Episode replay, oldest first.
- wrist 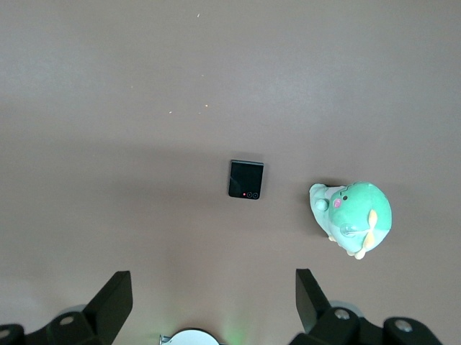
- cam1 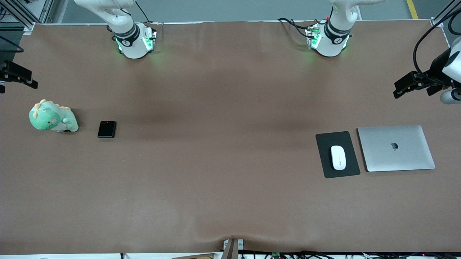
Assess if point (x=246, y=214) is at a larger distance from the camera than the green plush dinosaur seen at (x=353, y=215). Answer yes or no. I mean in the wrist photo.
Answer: yes
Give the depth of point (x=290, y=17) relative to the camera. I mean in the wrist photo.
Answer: 557 mm
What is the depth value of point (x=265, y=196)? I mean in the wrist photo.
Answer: 636 mm
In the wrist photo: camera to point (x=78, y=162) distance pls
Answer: 642 mm
